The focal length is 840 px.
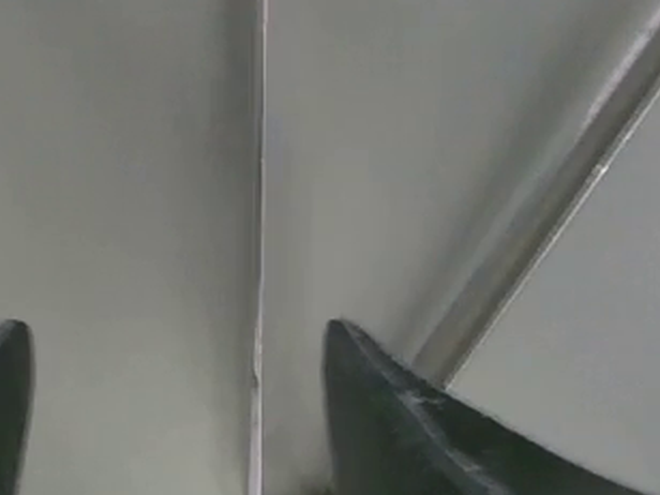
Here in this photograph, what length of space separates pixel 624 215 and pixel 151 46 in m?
0.12

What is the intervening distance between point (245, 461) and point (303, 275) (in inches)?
2.11

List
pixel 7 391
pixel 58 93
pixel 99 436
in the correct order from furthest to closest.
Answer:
pixel 99 436 → pixel 58 93 → pixel 7 391

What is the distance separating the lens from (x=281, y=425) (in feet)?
0.72

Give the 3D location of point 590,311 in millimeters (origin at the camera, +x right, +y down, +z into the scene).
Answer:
(63, 16, 220)

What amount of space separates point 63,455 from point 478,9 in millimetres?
153

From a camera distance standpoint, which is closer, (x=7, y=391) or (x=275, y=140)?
(x=7, y=391)

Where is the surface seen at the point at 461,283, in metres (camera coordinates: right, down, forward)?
(0.032, 0.009, 0.215)

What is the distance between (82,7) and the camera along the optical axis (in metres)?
0.19

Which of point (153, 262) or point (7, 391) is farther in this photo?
point (153, 262)

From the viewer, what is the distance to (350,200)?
0.21 metres

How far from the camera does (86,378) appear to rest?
21.2 cm

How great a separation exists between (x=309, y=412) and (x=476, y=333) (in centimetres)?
4.7

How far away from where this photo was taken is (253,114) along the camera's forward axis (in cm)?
19.8

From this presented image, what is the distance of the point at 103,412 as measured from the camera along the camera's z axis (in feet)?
0.70

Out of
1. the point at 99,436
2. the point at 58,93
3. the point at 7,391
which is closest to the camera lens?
the point at 7,391

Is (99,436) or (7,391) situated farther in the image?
(99,436)

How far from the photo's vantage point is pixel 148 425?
0.22 m

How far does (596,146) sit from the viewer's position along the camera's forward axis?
0.685 ft

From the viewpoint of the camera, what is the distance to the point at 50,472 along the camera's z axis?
0.22 m

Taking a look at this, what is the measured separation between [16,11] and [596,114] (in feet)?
0.45

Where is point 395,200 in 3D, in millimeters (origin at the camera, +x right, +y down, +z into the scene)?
(15, -11, 207)
